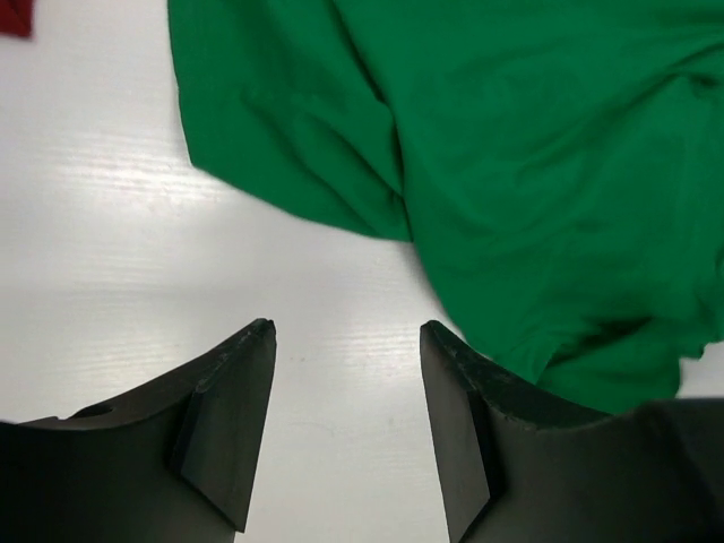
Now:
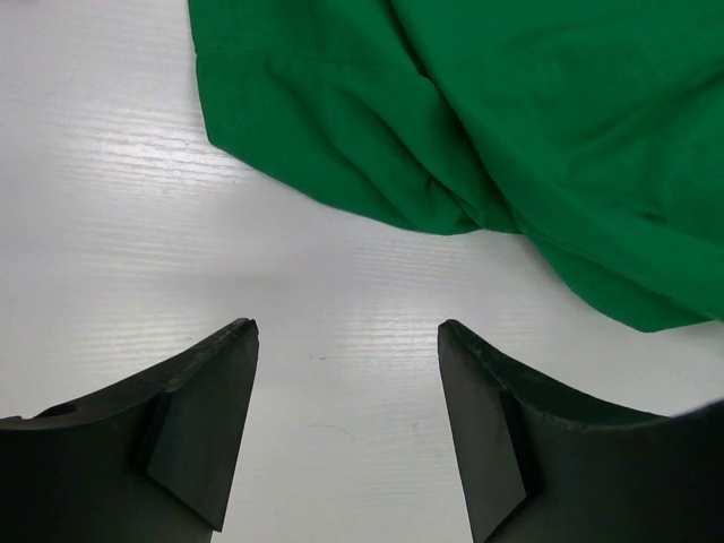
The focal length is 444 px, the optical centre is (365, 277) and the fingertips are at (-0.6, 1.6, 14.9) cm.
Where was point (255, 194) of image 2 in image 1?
[234, 210]
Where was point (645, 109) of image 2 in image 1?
[579, 126]
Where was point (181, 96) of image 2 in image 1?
[165, 124]
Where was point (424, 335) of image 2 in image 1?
[395, 335]
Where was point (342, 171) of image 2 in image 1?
[313, 187]
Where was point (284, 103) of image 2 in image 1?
[258, 128]
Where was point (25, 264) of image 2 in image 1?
[24, 280]
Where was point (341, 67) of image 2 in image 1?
[308, 96]
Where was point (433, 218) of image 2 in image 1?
[397, 227]
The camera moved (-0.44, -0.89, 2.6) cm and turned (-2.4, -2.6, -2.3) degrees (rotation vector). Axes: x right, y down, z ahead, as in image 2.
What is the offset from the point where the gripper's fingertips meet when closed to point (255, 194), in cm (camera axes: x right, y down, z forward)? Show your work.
In image 1: (234, 210)
Lens distortion: small
Without the rotation = (234, 210) rotated by (2.4, 2.6, 2.3) degrees = (258, 187)
Shift in y = 187 - 194 = -7 px, too small to triangulate
Depth ≈ 24.3 cm
Right of the camera = (x - centre x) × depth / focal length = (255 - 365) × 24.3 / 444 = -6.0 cm
Down from the camera = (y - centre y) × depth / focal length = (194 - 277) × 24.3 / 444 = -4.5 cm
From the fingertips = (right, down, depth) - fingertips = (-6.0, -4.5, 24.3) - (-0.6, 1.6, 14.9) = (-5.4, -6.1, 9.4) cm
Would the fingertips close on that exact spot? no
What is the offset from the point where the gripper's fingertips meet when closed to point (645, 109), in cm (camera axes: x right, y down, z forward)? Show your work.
In image 1: (579, 126)
Lens distortion: small
Without the rotation = (579, 126) rotated by (2.4, 2.6, 2.3) degrees = (614, 111)
Shift in x = 614 - 645 = -31 px
Pixels from centre = 614 - 365 = 249 px
Depth = (focal length × move right - pixels from centre × move ahead) / shift = (444 × (-0.44) - 249 × 2.6) / (-31) = (-195.36 - 647.4) / (-31) = -842.76 / (-31) = 27.2 cm
Right of the camera ≈ 17.4 cm
Down from the camera ≈ -10.5 cm
From the fingertips = (right, down, depth) - fingertips = (17.4, -10.5, 27.2) - (-0.6, 1.6, 14.9) = (18.0, -12.1, 12.3) cm
Would the fingertips close on that exact spot? no
